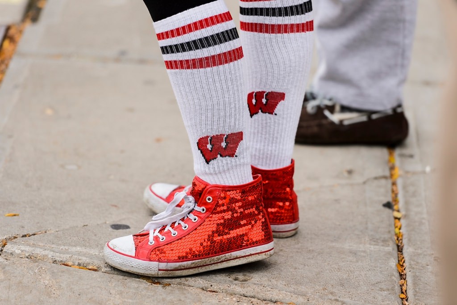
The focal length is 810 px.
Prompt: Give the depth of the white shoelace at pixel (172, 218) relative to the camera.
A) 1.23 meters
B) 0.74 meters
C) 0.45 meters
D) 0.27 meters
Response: A)

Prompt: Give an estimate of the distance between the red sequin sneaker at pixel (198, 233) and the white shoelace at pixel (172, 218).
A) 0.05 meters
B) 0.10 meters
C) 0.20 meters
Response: A)

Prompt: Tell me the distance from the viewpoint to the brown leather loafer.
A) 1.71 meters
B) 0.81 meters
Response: A)

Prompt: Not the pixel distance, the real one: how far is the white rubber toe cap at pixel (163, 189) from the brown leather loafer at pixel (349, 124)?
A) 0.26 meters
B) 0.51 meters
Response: B)

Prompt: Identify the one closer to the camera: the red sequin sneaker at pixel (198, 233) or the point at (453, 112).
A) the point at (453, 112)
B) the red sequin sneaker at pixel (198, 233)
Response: A)

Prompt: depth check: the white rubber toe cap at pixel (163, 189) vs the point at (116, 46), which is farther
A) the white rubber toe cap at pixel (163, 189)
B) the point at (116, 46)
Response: B)

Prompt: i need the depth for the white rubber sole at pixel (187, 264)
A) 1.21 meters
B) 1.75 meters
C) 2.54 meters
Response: A)

